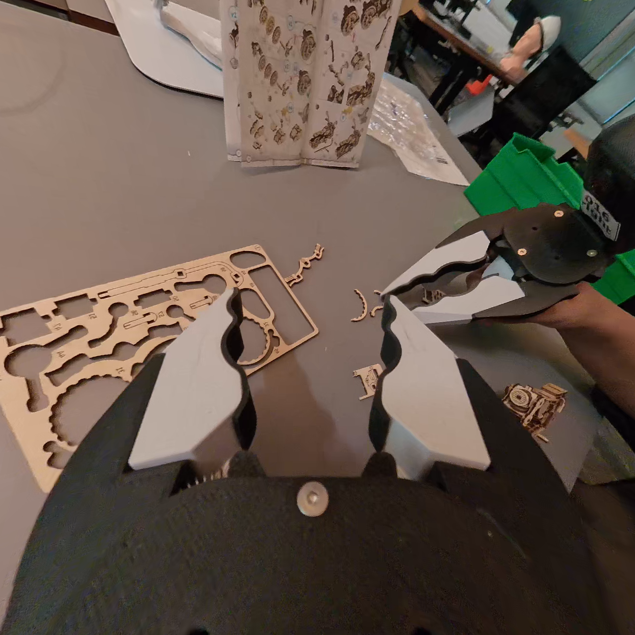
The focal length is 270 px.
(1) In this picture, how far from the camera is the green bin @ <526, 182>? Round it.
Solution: 0.41 m
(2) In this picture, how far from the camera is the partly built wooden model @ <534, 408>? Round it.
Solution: 0.22 m
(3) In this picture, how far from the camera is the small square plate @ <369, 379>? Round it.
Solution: 0.21 m
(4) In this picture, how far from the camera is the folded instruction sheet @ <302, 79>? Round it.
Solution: 0.25 m
